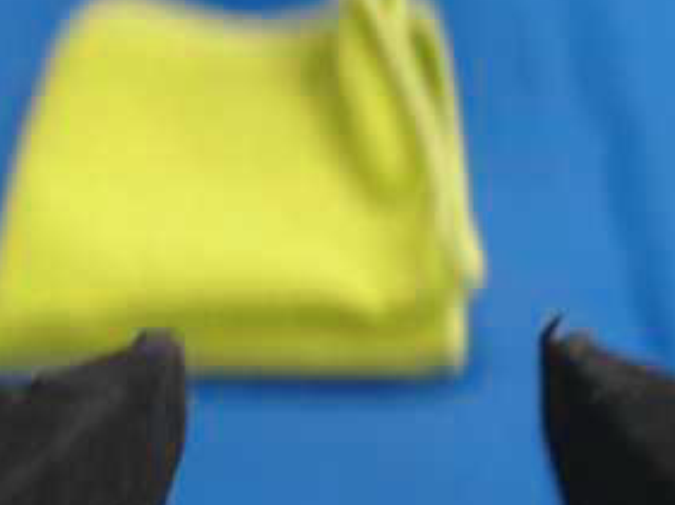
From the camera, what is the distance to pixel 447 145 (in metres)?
0.443

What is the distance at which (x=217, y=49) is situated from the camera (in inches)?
19.40

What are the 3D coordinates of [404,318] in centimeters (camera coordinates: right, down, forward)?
(1.8, 1.8, 41.5)

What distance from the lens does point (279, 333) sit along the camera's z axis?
41.9cm

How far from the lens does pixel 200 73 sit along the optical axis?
48.8 centimetres

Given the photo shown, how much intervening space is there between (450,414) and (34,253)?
0.129 m

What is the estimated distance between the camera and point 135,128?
1.561 feet

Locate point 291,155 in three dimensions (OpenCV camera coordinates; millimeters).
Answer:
(-14, -29, 457)

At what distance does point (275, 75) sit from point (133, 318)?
0.334 feet

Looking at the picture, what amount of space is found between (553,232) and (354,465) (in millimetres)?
109

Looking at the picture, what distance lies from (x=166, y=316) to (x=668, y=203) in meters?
0.159

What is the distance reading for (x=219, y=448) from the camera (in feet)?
1.310

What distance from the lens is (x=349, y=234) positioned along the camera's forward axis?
1.419 ft

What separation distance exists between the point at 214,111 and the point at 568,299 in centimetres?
12.4

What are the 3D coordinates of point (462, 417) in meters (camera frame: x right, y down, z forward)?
(0.033, 0.044, 0.405)

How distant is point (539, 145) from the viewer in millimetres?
493

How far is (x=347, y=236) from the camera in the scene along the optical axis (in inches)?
17.02

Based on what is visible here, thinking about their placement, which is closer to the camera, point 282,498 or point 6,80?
point 282,498

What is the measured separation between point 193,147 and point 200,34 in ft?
0.161
